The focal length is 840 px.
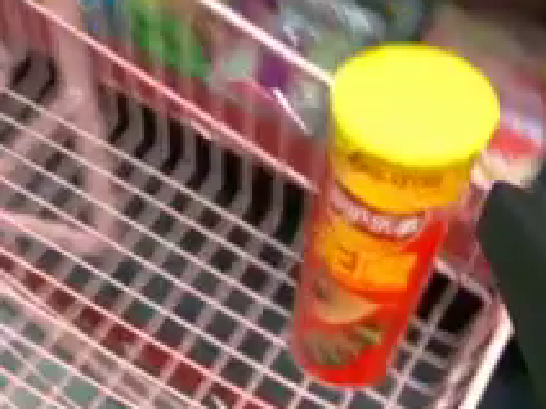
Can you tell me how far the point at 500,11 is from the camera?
0.907 meters

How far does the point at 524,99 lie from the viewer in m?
0.795

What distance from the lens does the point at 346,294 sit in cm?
45.1

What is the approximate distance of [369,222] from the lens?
405mm

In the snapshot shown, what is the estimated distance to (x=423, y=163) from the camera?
372mm

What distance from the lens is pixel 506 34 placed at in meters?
0.874
